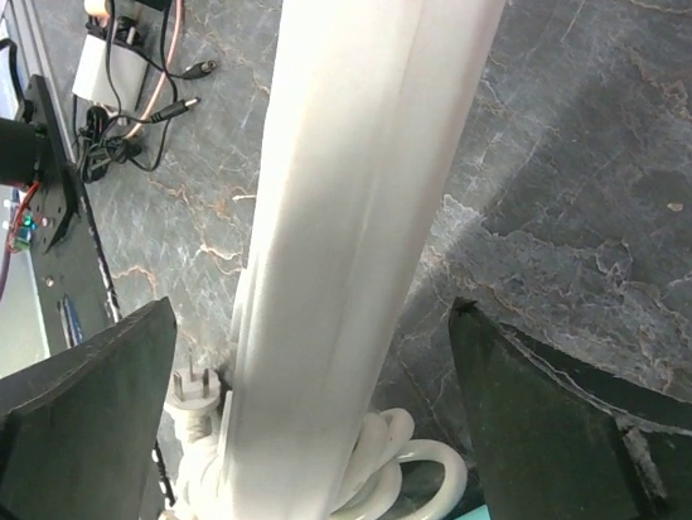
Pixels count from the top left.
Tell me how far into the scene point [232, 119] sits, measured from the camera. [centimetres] About 31 centimetres.
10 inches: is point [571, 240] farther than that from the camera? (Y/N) N.
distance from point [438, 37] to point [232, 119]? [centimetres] About 24 centimetres.
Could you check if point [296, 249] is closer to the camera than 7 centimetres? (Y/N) N.
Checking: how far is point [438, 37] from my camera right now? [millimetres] About 90 millimetres.
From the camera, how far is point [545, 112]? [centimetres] About 19 centimetres.
